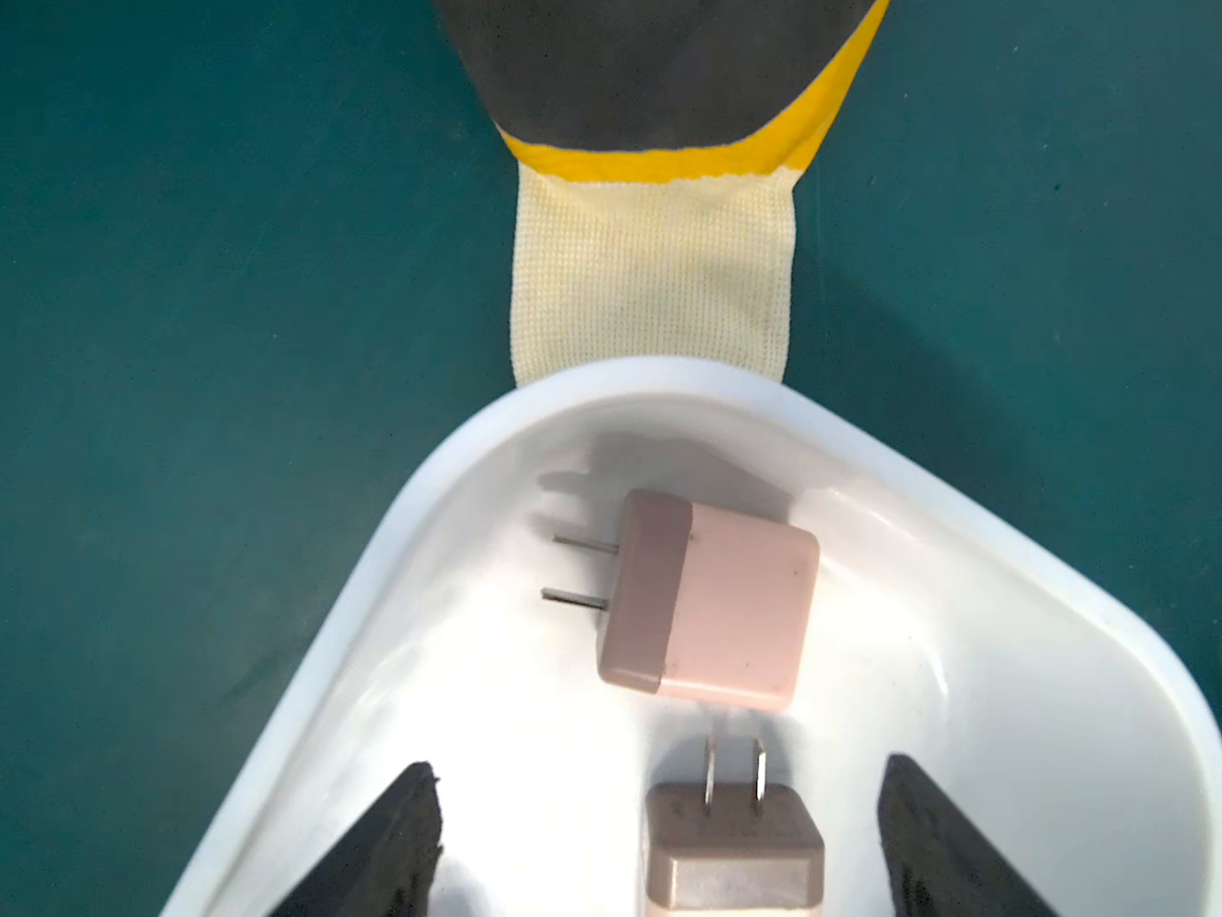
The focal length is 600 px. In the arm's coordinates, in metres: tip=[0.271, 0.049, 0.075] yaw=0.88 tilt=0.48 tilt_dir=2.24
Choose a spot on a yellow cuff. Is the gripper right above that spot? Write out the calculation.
Yellow cuff: at (653, 270)
Going straight down, the gripper lands at: (644, 666)
Offset right in the image ~ 0.004 m
Offset up in the image ~ 0.085 m
Image right, in the arm's axes = (cos(yaw), sin(yaw)) = (cos(0.88), sin(0.88)) = (0.637, 0.771)
Image up, in the arm's axes = (-sin(yaw), cos(yaw)) = (-0.771, 0.637)
Move = offset right * image right + offset up * image up = 0.004 * (0.637, 0.771) + 0.085 * (-0.771, 0.637) = (-0.063, 0.057) m
Target = tip + move = (0.271, 0.049) + (-0.063, 0.057) = (0.208, 0.106) m
Length of the move = sqrt((-0.063)**2 + 0.057**2) = 0.085 m
Lined up (within 0.02 m)? 0.085 >= 0.02, so no
